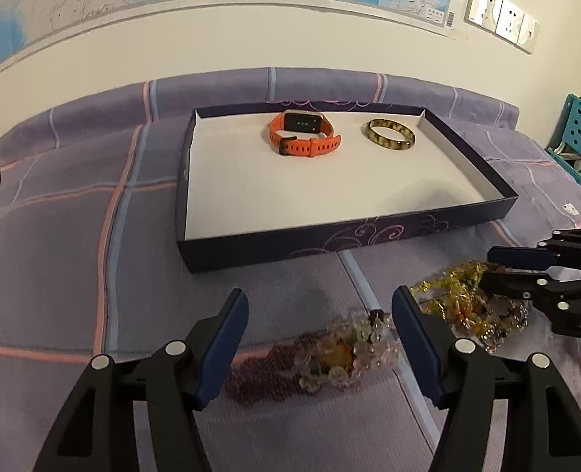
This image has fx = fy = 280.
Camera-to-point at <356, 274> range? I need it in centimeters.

17.8 cm

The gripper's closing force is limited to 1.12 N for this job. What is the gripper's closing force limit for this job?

1.12 N

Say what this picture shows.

A robot's view of a cloth-covered surface with a dark-rimmed, white-bottomed tray holding an orange watch and a round bangle, and beaded strands lying in front of it.

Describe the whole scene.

A shallow tray with a dark rim and white inside sits on a greyish-purple cloth with pink and blue stripes, and it holds an orange-strapped watch and a patterned ring-shaped band. Bunches of beaded strands lie on the cloth in front of the tray, near black gripper fingers. Another black mechanical part reaches in from the right, and a pale wall or panel with white switches is at the back.

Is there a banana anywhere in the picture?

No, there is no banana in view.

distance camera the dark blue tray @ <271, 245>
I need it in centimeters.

16.7 cm

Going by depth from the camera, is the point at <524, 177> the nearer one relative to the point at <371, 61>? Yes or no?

yes

